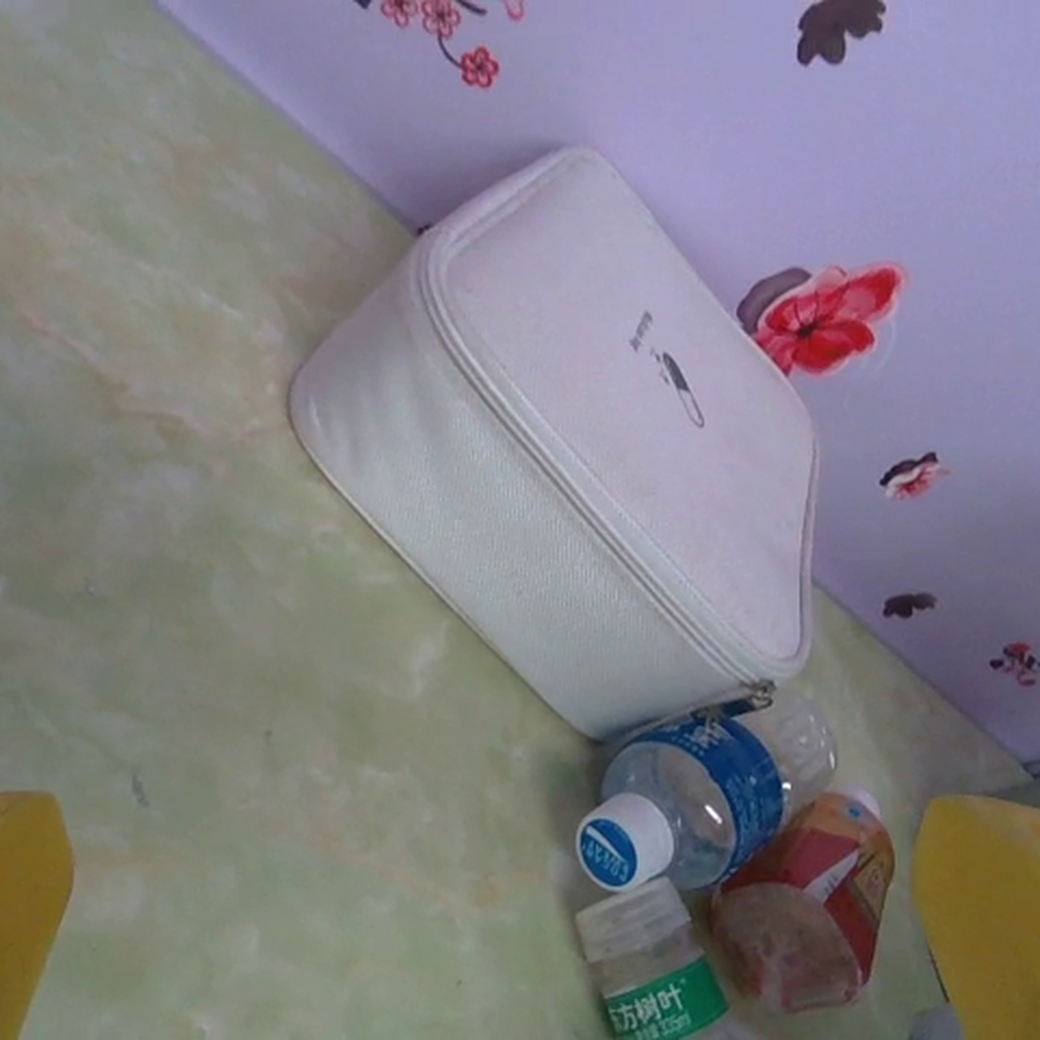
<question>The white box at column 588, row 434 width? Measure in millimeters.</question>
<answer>Close to 210 millimeters.</answer>
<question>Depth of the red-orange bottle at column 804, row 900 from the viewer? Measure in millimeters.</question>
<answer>Looks like 344 millimeters.</answer>
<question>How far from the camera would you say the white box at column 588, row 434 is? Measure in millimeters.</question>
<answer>Maybe 316 millimeters.</answer>
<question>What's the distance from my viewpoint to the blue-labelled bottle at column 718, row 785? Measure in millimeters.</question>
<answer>326 millimeters from the camera.</answer>
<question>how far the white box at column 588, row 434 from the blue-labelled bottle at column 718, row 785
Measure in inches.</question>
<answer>It comes to 5.6 inches.</answer>
